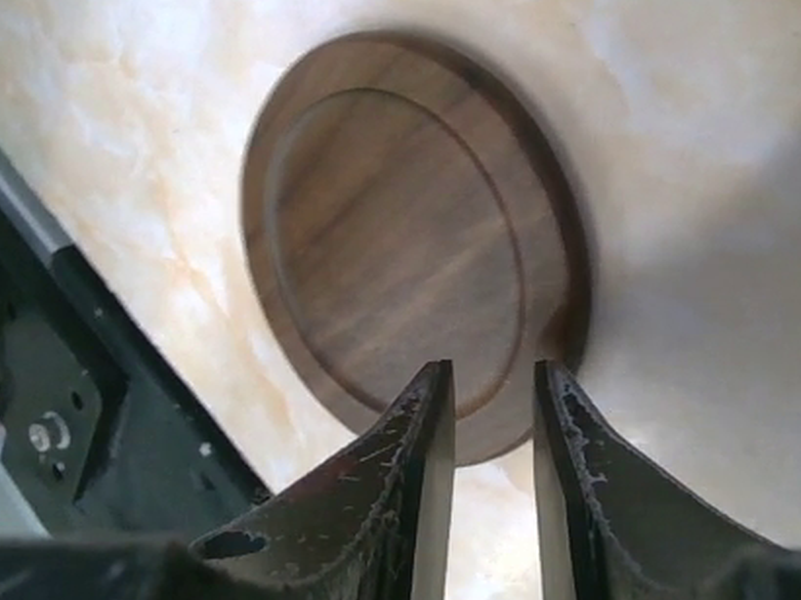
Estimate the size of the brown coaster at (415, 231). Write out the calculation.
Actual size ≈ 8.8 cm
Edge pixels: (317, 49), (514, 444)
Size in the image = sqrt((514 - 317)^2 + (444 - 49)^2) = 441 px
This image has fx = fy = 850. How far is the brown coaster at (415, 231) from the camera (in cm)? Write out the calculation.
Distance from the camera = focal length * actual size / size in the image = 850 * 8.8 / 441 = 17.0 cm
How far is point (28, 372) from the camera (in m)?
0.274
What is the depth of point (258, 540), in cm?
7.3
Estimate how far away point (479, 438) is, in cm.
17.1
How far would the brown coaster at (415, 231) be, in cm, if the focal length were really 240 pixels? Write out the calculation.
Distance from the camera = focal length * actual size / size in the image = 240 * 8.8 / 441 = 4.8 cm
